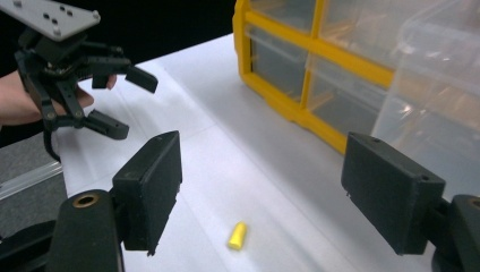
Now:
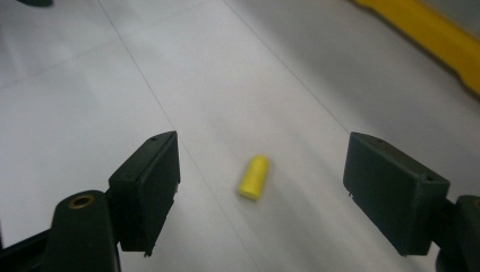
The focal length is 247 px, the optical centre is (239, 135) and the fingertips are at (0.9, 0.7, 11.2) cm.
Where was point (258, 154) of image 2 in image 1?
[241, 221]
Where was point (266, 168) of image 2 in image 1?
[245, 229]
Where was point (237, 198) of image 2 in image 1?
[227, 249]
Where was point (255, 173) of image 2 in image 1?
[238, 232]
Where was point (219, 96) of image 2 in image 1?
[216, 187]
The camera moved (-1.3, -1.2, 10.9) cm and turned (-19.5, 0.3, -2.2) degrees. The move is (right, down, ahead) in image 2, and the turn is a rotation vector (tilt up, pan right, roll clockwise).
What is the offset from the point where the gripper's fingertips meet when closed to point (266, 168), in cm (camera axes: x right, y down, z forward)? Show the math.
Same point in image 1: (245, 229)
Lens distortion: small
Corrected for the turn = (245, 229) rotated by (19.5, -0.3, 2.2) degrees = (242, 141)
Shift in y = 141 - 168 = -27 px
Pixels from centre = 141 - 135 = 6 px
Depth = (focal length * move down - pixels from centre * move ahead) / shift = (247 * (-1.2) - 6 * 10.9) / (-27) = (-296.4 - 65.4) / (-27) = -361.8 / (-27) = 13.4 cm
Right of the camera = (x - centre x) * depth / focal length = (266 - 239) * 13.4 / 247 = 1.5 cm
Down from the camera = (y - centre y) * depth / focal length = (168 - 135) * 13.4 / 247 = 1.8 cm
Offset = (right, down, depth) - fingertips = (1.5, 1.8, 13.4) - (0.9, 0.7, 11.2) = (0.6, 1.1, 2.2) cm
Between the fingers? no
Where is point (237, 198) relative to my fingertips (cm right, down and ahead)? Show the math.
Same point in image 1: (227, 249)
Lens distortion: small
Corrected for the turn = (227, 249) rotated by (19.5, -0.3, 2.2) degrees = (224, 157)
Shift in y = 157 - 198 = -41 px
Pixels from centre = 157 - 135 = 22 px
Depth = (focal length * move down - pixels from centre * move ahead) / shift = (247 * (-1.2) - 22 * 10.9) / (-41) = (-296.4 - 239.8) / (-41) = -536.2 / (-41) = 13.1 cm
Right of the camera = (x - centre x) * depth / focal length = (237 - 239) * 13.1 / 247 = -0.1 cm
Down from the camera = (y - centre y) * depth / focal length = (198 - 135) * 13.1 / 247 = 3.3 cm
Offset = (right, down, depth) - fingertips = (-0.1, 3.3, 13.1) - (0.9, 0.7, 11.2) = (-1.0, 2.6, 1.9) cm
Between the fingers? no
